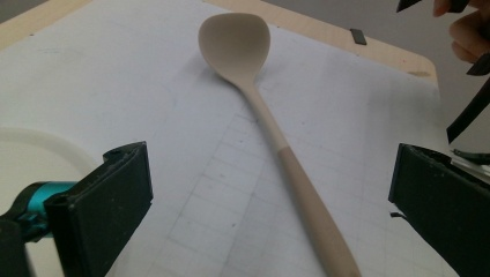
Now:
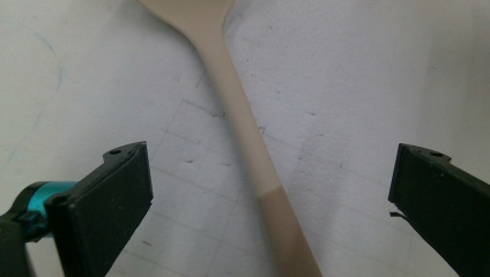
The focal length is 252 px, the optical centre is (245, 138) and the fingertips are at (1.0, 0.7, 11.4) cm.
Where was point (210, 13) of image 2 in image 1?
[247, 75]
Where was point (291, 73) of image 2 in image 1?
[290, 104]
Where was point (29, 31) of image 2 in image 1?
[159, 84]
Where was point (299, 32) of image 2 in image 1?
[293, 86]
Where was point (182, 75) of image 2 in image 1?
[233, 104]
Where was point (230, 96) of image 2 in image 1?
[260, 113]
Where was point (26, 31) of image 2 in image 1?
[157, 83]
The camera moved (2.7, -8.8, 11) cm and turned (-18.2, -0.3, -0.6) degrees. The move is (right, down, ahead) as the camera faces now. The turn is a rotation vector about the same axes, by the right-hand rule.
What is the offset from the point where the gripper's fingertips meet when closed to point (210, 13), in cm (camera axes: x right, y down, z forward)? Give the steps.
Match in image 1: (247, 75)
Lens distortion: small
Without the rotation = (247, 75) rotated by (18.2, 0.3, 0.6) degrees = (250, -21)
Shift in x = 250 - 210 = 40 px
Pixels from centre = 250 - 245 = 5 px
Depth = (focal length * move right - pixels from centre * move ahead) / shift = (252 * 2.7 - 5 * 11) / 40 = (680.4 - 55) / 40 = 625.4 / 40 = 15.6 cm
Right of the camera = (x - centre x) * depth / focal length = (210 - 245) * 15.6 / 252 = -2.2 cm
Down from the camera = (y - centre y) * depth / focal length = (13 - 138) * 15.6 / 252 = -7.7 cm
Offset = (right, down, depth) - fingertips = (-2.2, -7.7, 15.6) - (1.0, 0.7, 11.4) = (-3.2, -8.4, 4.2) cm
Between the fingers? no
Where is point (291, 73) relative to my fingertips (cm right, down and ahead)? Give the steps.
Match in image 1: (290, 104)
Lens distortion: small
Without the rotation = (290, 104) rotated by (18.2, 0.3, 0.6) degrees = (297, 16)
Shift in y = 16 - 73 = -57 px
Pixels from centre = 16 - 138 = -122 px
Depth = (focal length * move down - pixels from centre * move ahead) / shift = (252 * (-8.8) - (-122) * 11) / (-57) = (-2217.6 - (-1342)) / (-57) = -875.6 / (-57) = 15.4 cm
Right of the camera = (x - centre x) * depth / focal length = (291 - 245) * 15.4 / 252 = 2.8 cm
Down from the camera = (y - centre y) * depth / focal length = (73 - 138) * 15.4 / 252 = -4.0 cm
Offset = (right, down, depth) - fingertips = (2.8, -4.0, 15.4) - (1.0, 0.7, 11.4) = (1.8, -4.7, 4.0) cm
Between the fingers? no
